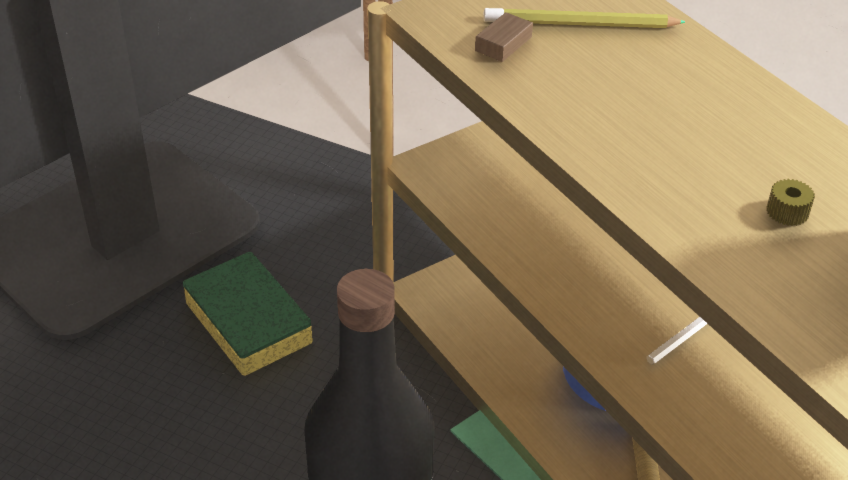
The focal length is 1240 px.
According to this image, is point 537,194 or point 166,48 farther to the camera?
point 166,48

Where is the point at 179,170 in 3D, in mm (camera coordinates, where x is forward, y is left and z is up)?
(1167, 230, 65)

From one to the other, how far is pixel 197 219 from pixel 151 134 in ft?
0.493

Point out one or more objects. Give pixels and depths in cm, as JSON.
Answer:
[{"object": "block", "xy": [503, 36], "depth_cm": 81.5}, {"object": "pencil", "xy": [586, 18], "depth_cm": 84.2}]

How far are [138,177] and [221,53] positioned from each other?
0.132 metres

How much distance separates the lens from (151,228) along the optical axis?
1097mm

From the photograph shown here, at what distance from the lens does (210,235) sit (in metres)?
1.102

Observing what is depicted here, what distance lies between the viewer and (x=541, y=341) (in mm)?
840

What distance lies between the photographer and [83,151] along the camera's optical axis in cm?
99.5

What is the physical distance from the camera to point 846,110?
9.122 ft

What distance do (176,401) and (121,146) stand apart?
0.708 ft

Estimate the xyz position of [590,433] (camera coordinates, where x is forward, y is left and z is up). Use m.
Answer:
(0.936, -0.125, -0.146)

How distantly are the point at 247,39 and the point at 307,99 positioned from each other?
5.553 feet

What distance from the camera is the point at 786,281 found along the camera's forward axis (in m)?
0.668

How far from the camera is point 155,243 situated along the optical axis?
109.4 centimetres

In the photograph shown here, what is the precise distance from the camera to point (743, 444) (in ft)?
2.490

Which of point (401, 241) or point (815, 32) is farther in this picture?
point (815, 32)

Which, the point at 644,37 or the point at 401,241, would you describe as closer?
the point at 644,37
